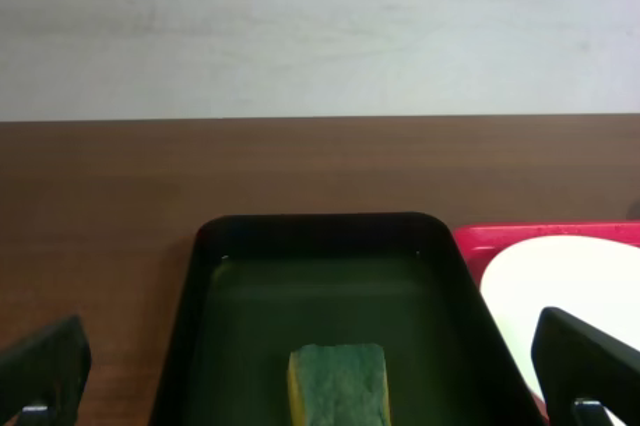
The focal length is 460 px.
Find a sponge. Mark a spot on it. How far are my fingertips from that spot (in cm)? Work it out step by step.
Where the fingertips would meet: pixel (309, 336), depth ≈ 9.5 cm
Sponge: pixel (336, 372), depth ≈ 24.5 cm
Forward = object depth − fingertip depth = 24.5 − 9.5 = 15.0 cm
Right of the fingertips ≈ 1.3 cm
Down from the fingertips ≈ 7.3 cm
Total distance = √(forward² + right² + down²) = √(15.0² + 1.3² + 7.3²) = 16.7 cm
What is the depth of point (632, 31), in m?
0.60
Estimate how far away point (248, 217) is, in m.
0.35
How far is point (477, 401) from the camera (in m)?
0.26
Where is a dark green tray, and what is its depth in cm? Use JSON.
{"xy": [330, 280], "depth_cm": 34.2}
